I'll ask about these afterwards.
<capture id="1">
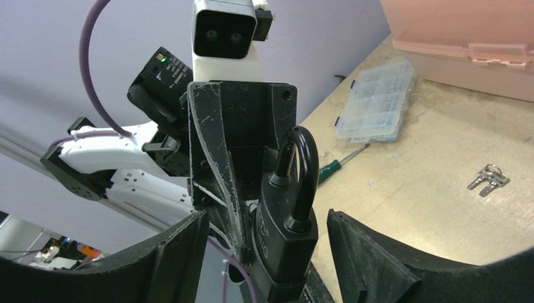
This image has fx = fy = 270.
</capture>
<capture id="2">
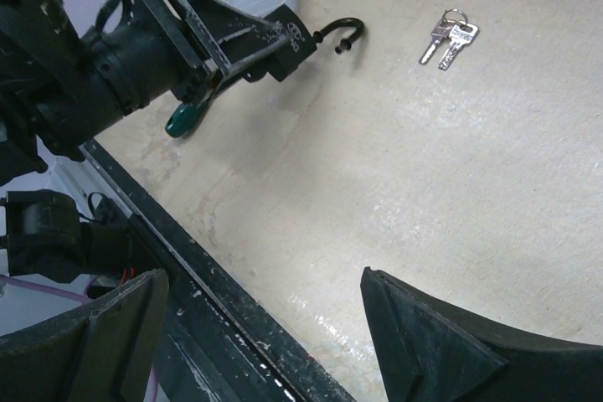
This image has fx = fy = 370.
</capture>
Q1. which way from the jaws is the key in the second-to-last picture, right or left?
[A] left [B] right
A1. B

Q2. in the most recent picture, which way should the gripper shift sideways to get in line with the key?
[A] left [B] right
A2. B

